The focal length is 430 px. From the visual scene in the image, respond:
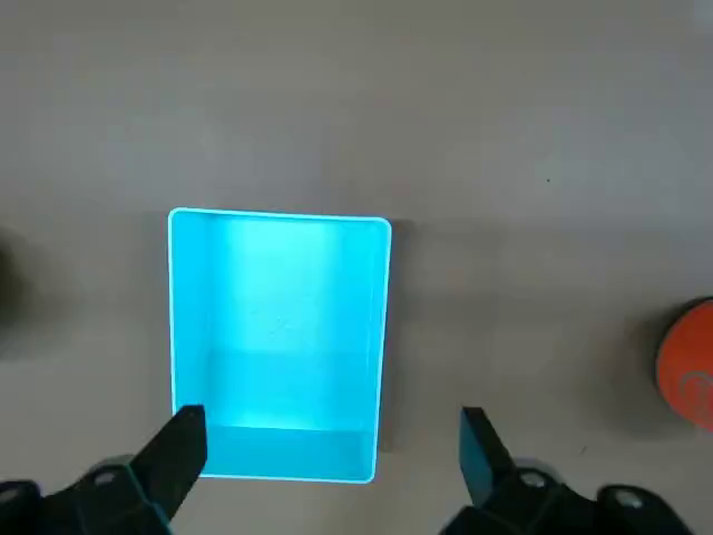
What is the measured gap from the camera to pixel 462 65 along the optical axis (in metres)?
0.537

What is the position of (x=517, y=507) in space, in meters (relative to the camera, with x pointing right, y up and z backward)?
(0.032, -0.047, -0.086)

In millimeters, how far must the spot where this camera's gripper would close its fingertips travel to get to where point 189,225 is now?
414

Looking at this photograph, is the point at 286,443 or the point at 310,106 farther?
the point at 286,443

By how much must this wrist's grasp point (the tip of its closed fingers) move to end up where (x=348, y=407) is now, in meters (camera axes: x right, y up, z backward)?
(-0.006, -0.138, -0.454)

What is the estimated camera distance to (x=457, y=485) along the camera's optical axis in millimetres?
638

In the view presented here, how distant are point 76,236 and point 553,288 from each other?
642 mm

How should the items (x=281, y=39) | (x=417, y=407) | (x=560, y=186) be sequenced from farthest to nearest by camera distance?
1. (x=417, y=407)
2. (x=560, y=186)
3. (x=281, y=39)

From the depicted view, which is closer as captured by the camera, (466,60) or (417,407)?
(466,60)

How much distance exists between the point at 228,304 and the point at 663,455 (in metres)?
0.669

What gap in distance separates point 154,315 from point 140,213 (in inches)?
5.44

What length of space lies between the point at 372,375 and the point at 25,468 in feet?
1.737

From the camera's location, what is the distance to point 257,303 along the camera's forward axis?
1.913ft

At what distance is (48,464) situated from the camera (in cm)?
62.0

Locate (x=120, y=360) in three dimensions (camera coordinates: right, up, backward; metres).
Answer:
(-0.329, -0.120, -0.595)

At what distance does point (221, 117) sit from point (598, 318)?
22.54 inches

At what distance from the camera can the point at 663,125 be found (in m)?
0.554

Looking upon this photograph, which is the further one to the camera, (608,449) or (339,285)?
(608,449)

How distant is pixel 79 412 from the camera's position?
0.607 meters

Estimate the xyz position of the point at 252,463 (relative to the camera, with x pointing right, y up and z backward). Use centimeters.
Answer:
(-13.5, -24.0, -54.6)

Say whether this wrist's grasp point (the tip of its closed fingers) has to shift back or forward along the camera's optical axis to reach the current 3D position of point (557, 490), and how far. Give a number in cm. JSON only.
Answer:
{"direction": "back", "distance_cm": 6.4}

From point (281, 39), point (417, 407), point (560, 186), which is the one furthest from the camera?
point (417, 407)

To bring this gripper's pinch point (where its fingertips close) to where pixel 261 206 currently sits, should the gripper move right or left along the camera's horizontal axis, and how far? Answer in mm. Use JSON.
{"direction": "left", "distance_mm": 118}

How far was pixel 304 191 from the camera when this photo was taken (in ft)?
1.839

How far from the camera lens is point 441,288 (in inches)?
23.07

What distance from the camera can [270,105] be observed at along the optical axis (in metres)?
0.541

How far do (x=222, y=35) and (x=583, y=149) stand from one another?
1.571 ft
